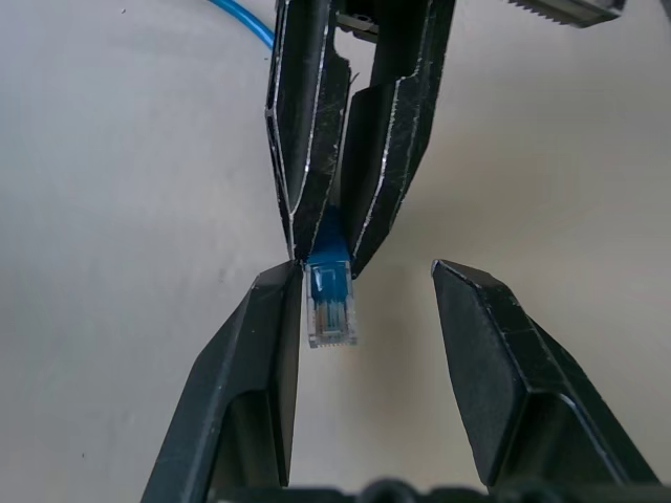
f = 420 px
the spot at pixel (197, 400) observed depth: 62 mm.
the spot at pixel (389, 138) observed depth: 81 mm.
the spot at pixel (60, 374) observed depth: 99 mm.
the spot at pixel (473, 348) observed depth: 76 mm.
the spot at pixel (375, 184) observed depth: 85 mm.
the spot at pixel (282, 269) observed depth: 96 mm.
